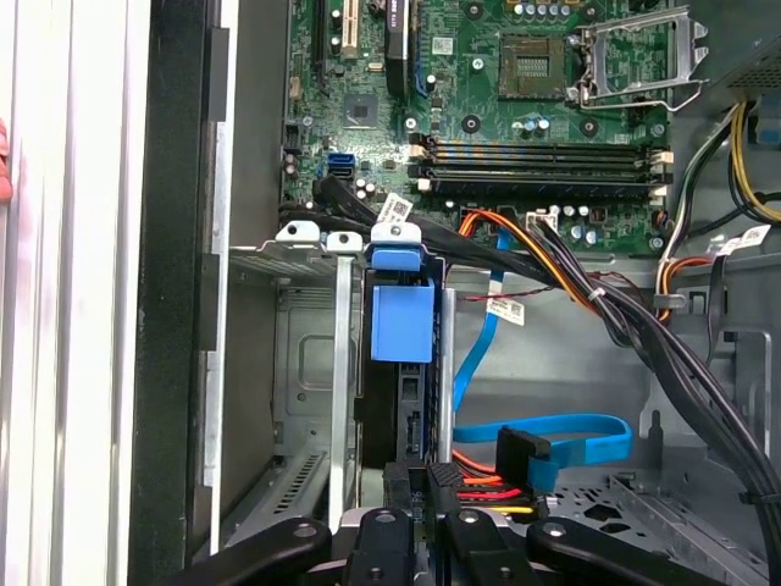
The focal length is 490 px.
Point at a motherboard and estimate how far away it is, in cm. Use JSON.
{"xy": [443, 104], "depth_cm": 31.3}
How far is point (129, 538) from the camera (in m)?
0.15
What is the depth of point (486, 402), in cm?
32.3
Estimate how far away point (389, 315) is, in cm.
16.8
